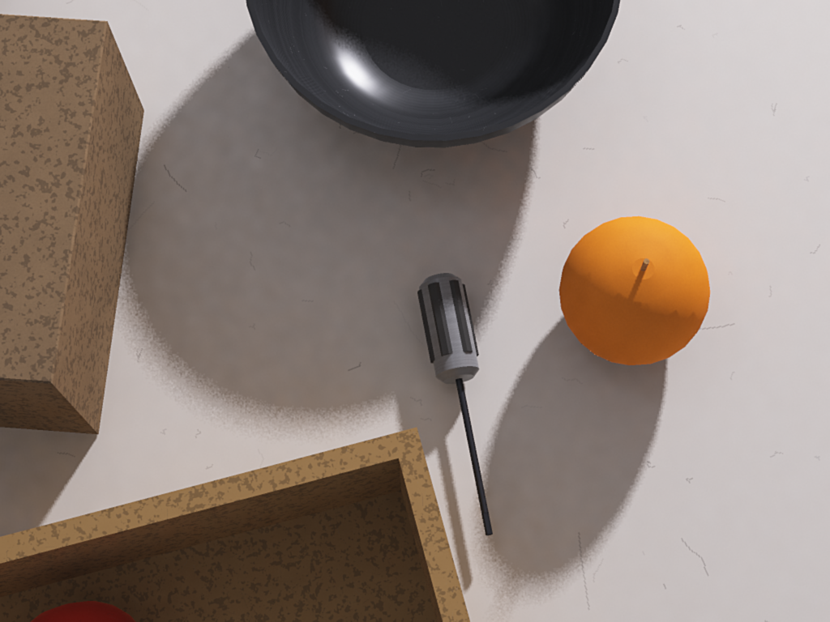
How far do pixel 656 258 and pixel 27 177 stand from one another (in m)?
0.27

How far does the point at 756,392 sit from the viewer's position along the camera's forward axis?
0.72 meters

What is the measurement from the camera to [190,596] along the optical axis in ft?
2.28

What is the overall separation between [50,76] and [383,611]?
27.7 centimetres

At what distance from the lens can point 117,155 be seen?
0.71m

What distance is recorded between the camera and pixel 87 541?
0.63 metres

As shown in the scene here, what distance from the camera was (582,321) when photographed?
68.8 cm

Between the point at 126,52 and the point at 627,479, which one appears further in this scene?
the point at 126,52

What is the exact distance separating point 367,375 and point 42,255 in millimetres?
165

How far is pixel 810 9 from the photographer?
0.78 m

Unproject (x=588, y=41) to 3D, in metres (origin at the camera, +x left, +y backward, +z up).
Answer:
(-0.082, -0.735, 0.128)

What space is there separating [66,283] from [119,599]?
15.1 centimetres

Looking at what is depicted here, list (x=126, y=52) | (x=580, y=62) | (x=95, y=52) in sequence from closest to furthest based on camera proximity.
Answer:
(x=95, y=52), (x=580, y=62), (x=126, y=52)

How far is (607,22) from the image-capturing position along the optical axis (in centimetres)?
71.2

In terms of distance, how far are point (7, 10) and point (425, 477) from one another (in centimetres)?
34.0

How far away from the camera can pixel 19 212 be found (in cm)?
65.1

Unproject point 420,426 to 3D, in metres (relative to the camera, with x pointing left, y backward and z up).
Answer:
(-0.002, -0.720, -0.054)

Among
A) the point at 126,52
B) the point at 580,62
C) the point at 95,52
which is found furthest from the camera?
the point at 126,52

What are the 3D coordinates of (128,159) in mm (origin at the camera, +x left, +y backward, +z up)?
(137, -740, 72)

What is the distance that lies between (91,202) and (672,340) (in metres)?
0.26

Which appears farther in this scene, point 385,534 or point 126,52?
point 126,52

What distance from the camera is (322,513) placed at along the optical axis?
2.313ft
